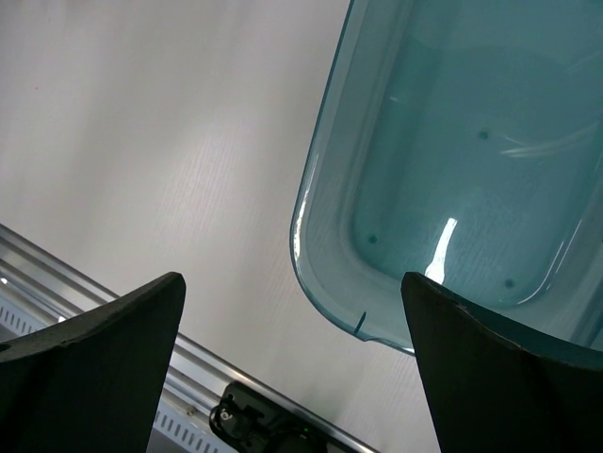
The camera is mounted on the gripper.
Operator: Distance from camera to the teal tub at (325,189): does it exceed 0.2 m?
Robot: yes
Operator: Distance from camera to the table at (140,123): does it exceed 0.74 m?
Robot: no
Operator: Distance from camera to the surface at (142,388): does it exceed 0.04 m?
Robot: yes
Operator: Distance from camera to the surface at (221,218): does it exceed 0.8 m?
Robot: no
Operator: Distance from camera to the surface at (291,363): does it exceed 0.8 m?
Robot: no
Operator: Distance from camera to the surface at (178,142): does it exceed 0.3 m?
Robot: yes
